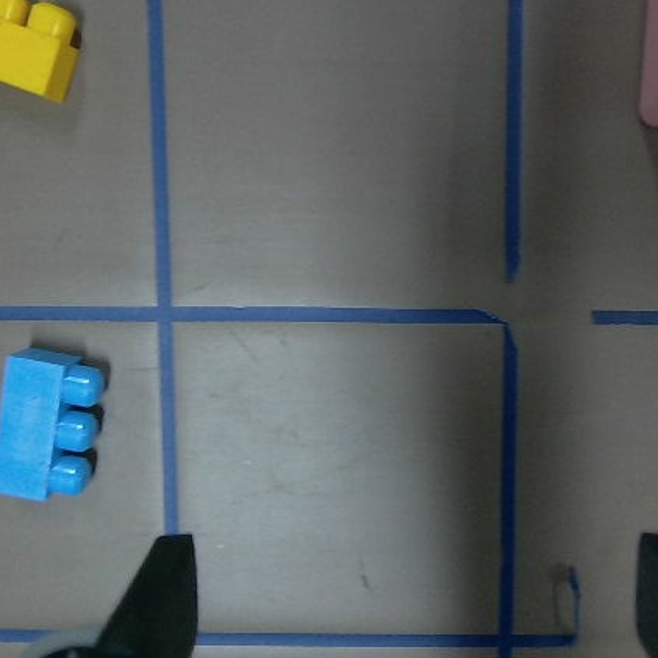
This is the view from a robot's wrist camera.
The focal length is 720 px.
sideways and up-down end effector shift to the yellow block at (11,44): left 23.6 centimetres, up 17.4 centimetres
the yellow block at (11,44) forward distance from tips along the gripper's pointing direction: 31.2 centimetres
